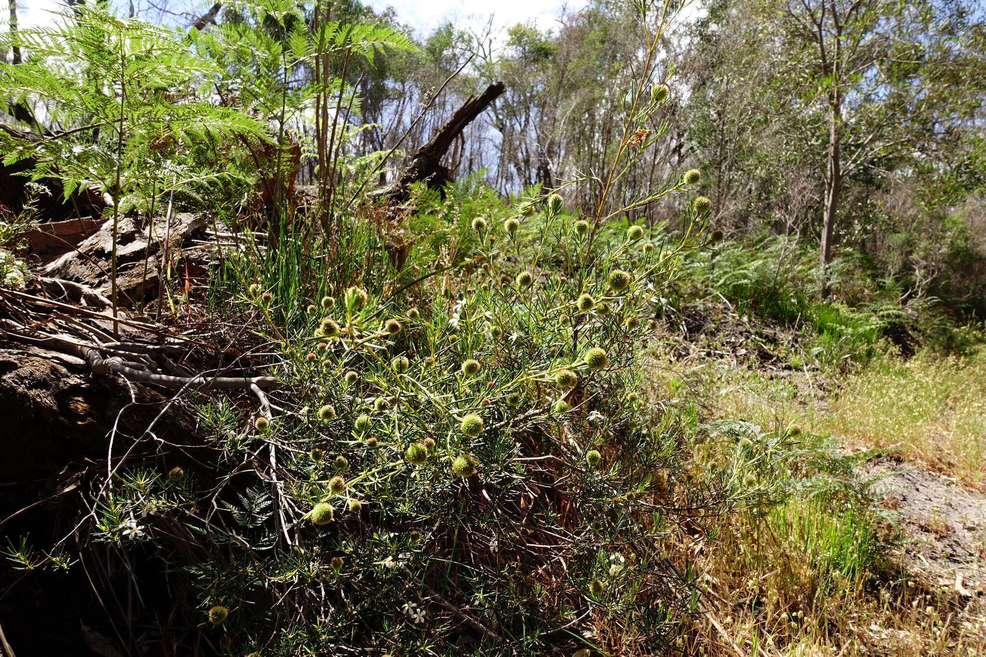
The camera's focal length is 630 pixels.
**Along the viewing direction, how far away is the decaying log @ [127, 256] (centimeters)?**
129.1 centimeters

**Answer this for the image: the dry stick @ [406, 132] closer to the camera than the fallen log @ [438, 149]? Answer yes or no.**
Yes

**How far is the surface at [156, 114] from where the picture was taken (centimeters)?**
96.5 centimeters

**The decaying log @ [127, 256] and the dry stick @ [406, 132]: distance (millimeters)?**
624 millimeters

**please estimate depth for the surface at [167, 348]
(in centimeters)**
100.5 centimeters

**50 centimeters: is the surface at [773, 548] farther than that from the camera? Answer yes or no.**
Yes

